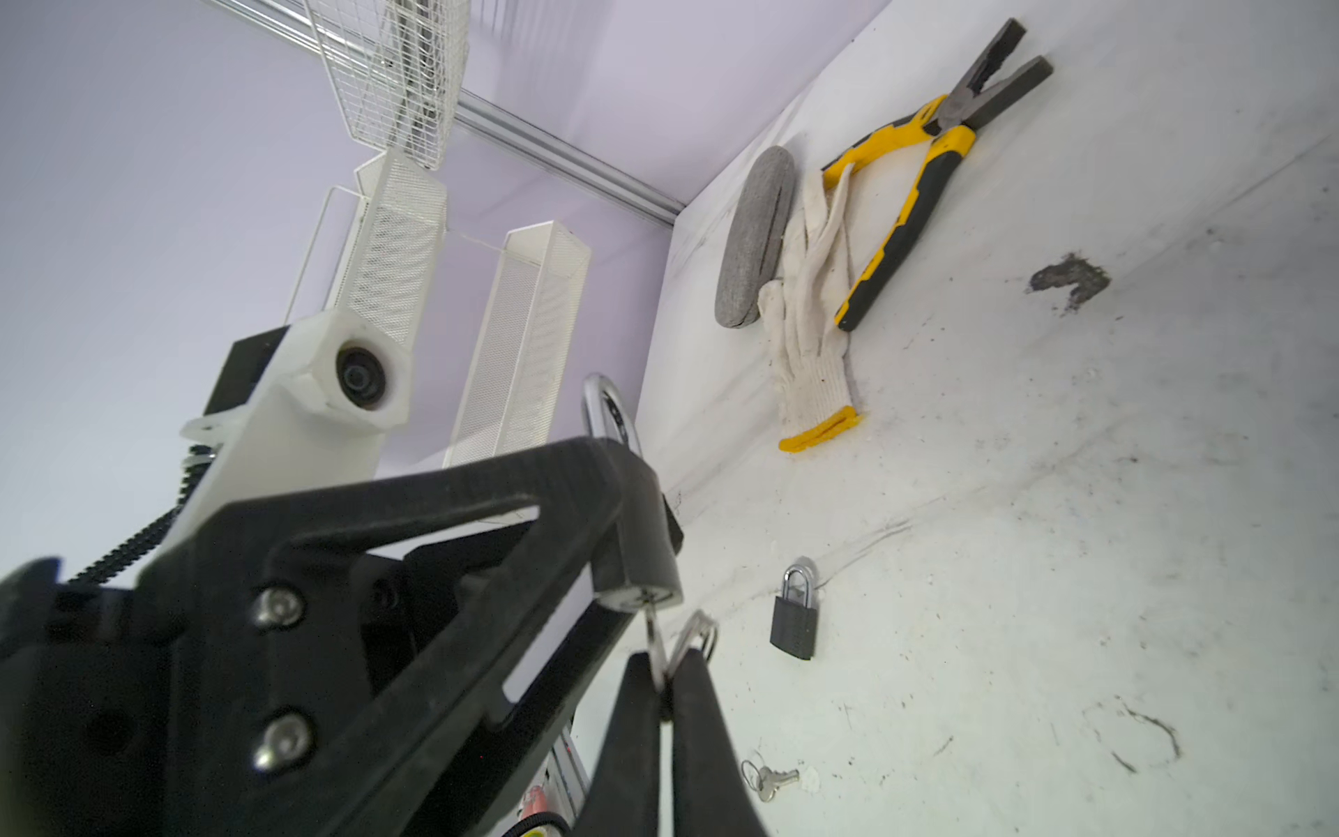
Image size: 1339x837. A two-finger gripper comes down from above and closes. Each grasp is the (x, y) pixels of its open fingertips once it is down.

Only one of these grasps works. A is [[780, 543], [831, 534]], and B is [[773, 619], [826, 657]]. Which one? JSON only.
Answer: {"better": "B", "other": "misses"}

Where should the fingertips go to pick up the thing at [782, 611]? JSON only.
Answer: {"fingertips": [[779, 679], [819, 538]]}

